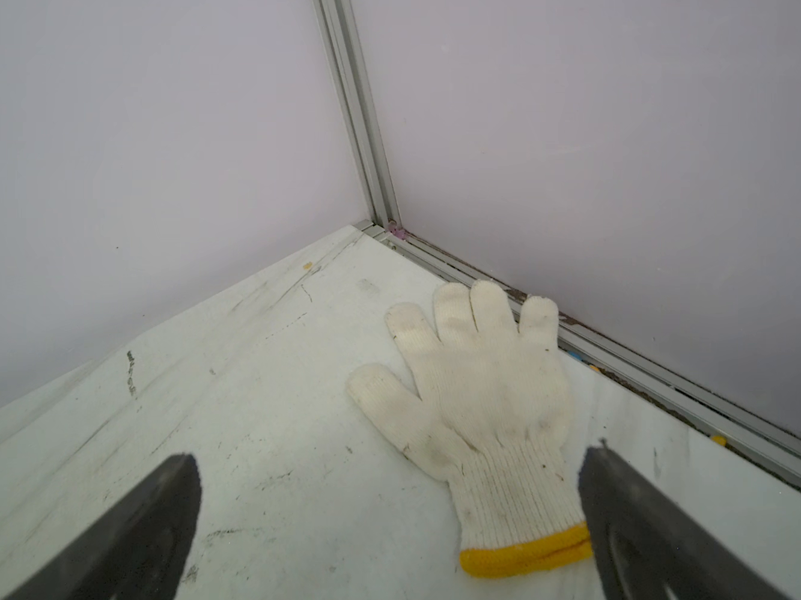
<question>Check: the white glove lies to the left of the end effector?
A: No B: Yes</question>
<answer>A</answer>
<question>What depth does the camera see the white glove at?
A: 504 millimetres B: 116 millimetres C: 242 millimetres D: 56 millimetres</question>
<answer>C</answer>
